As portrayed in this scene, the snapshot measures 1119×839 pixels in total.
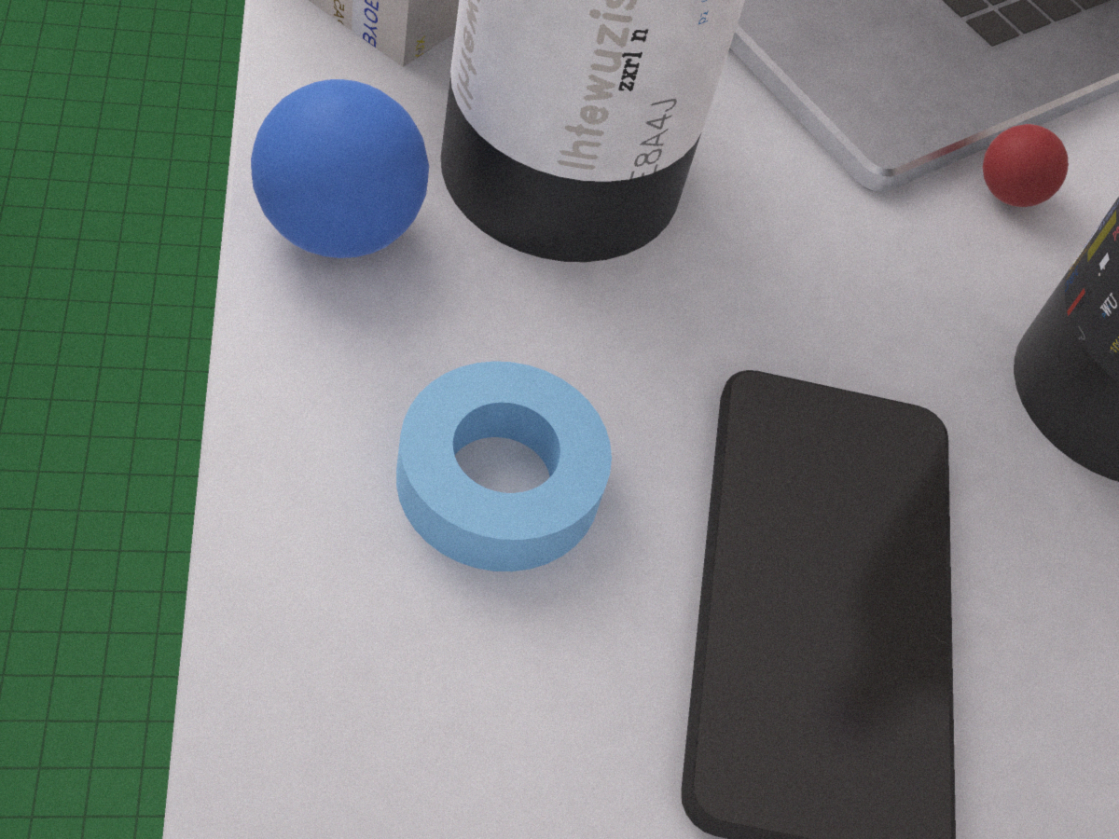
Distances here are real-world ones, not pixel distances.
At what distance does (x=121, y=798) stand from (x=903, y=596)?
929mm

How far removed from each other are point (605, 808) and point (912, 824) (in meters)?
0.083

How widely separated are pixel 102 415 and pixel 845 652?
3.659 feet

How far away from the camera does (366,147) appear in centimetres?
43.0

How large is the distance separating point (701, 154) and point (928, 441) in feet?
0.472

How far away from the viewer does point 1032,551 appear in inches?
17.65

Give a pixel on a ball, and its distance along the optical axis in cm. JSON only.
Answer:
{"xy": [1025, 165], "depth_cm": 51.5}

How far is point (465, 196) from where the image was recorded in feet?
1.590

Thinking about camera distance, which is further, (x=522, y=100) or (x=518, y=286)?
(x=518, y=286)

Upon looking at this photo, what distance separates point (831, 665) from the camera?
40.4cm

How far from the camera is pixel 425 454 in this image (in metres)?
0.411

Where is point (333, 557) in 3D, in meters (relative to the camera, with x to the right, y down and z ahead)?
(-0.065, 0.040, 0.408)

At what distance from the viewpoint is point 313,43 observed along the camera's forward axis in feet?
1.734

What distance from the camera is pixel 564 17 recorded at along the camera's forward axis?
40.4 cm

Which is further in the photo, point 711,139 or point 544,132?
point 711,139

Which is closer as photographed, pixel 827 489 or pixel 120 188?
pixel 827 489

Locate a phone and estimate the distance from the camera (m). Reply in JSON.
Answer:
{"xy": [823, 620], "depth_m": 0.412}

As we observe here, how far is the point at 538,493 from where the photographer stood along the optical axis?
409 mm

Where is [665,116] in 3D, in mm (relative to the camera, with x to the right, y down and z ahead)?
(33, -94, 439)
